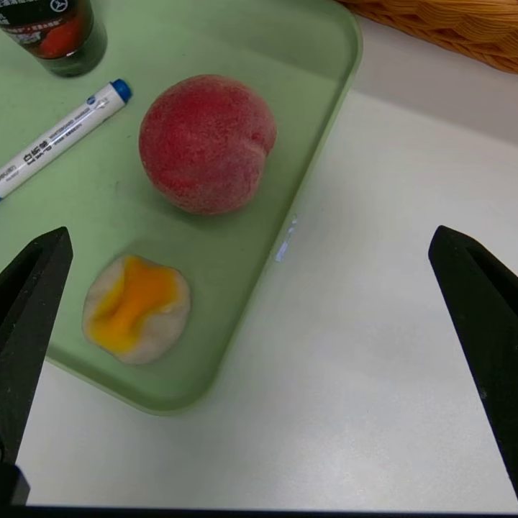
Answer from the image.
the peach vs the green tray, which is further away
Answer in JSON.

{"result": "green tray"}

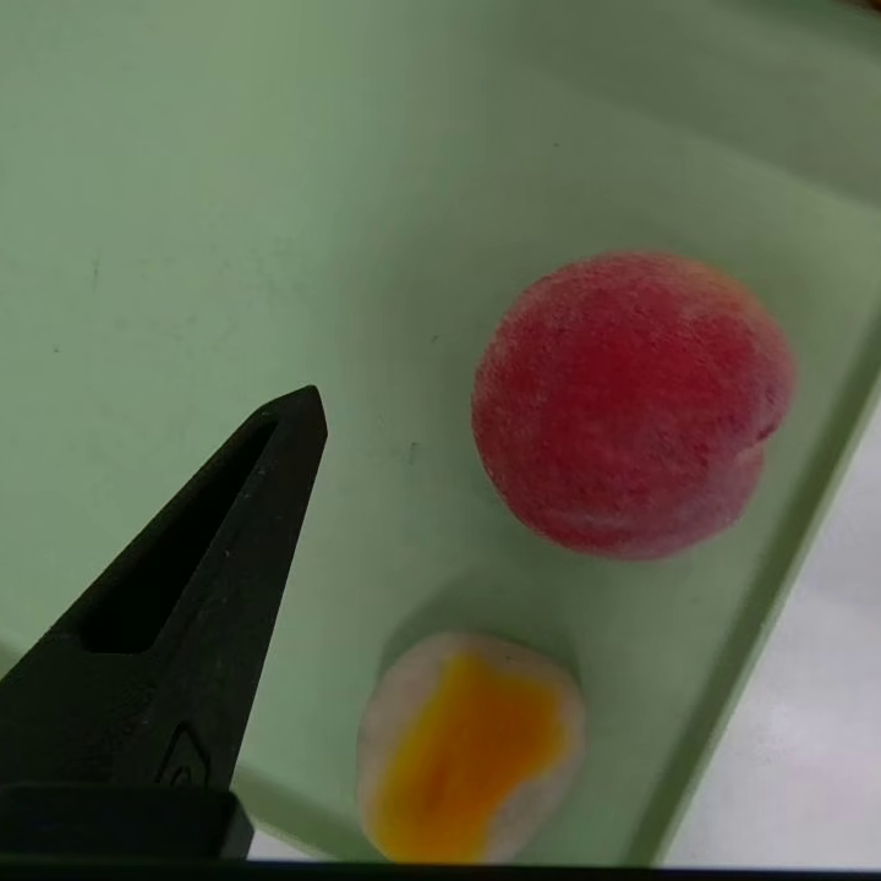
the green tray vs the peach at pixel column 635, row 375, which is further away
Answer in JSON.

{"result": "green tray"}

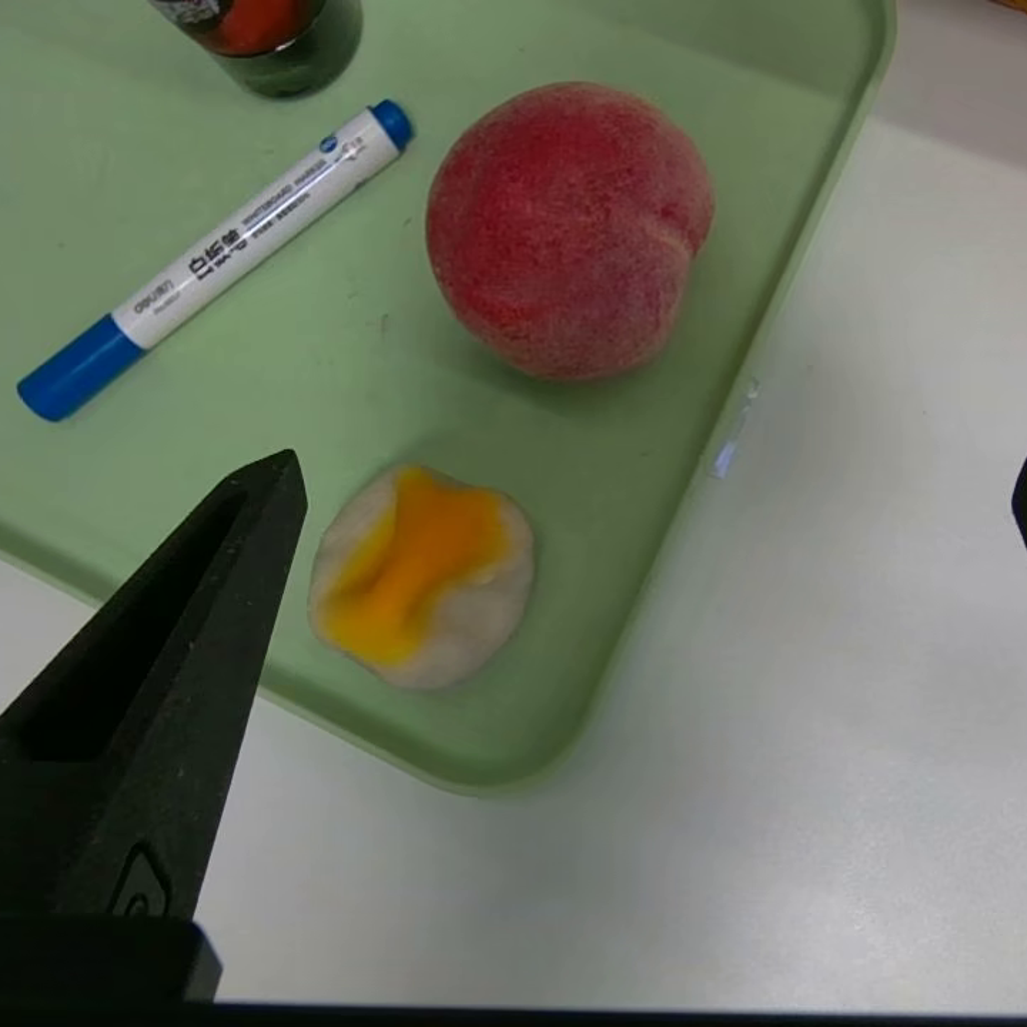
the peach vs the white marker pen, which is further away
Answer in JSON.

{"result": "white marker pen"}

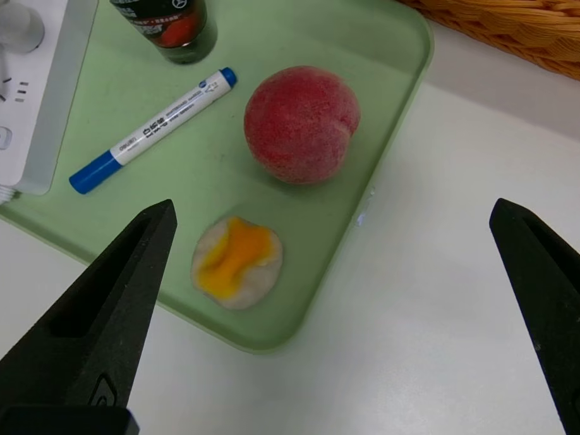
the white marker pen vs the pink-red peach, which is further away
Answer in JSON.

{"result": "white marker pen"}

